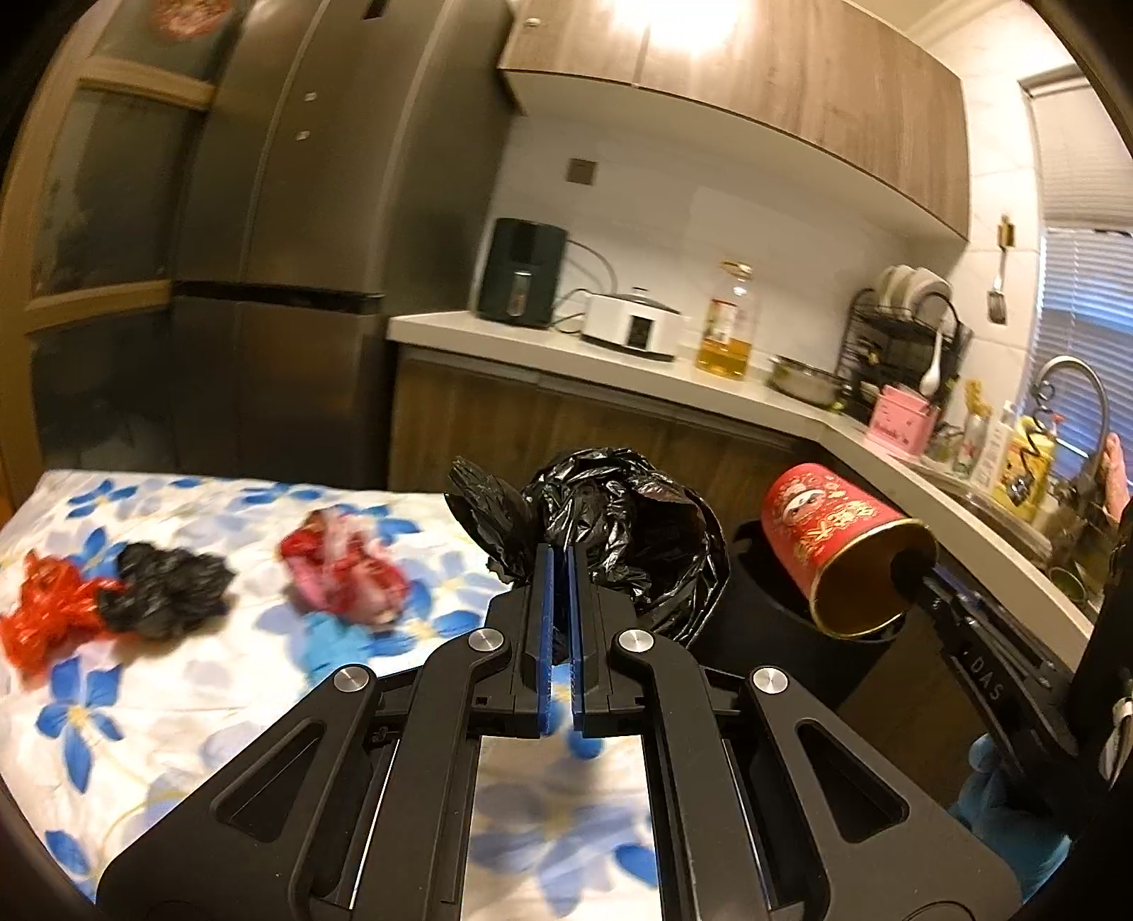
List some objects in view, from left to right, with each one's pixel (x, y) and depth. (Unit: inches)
- red plastic bag: [336, 565], 10.4 in
- gray refrigerator: [346, 157], 24.8 in
- black air fryer: [520, 278], 42.4 in
- white slow cooker: [637, 324], 41.4 in
- cooking oil bottle: [725, 348], 45.1 in
- black trash bin: [760, 618], 12.7 in
- metal pot: [801, 381], 45.1 in
- black dish rack: [879, 348], 45.3 in
- pink box: [902, 422], 29.4 in

